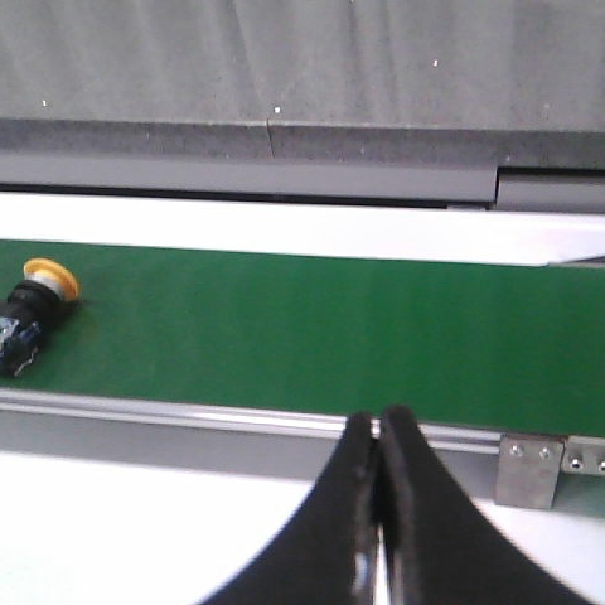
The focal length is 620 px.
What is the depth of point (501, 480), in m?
0.36
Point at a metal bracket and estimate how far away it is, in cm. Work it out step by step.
Location: (530, 460)
Edges: (499, 468), (557, 474)
Size in the image = sqrt((557 - 499)^2 + (474 - 468)^2) = 58 px
Physical size ≈ 3.2 cm
Depth = focal length * physical size / size in the image = 620 * 3.2 / 58 = 34.2 cm
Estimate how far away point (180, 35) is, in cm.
80.3
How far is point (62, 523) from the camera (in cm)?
38.2
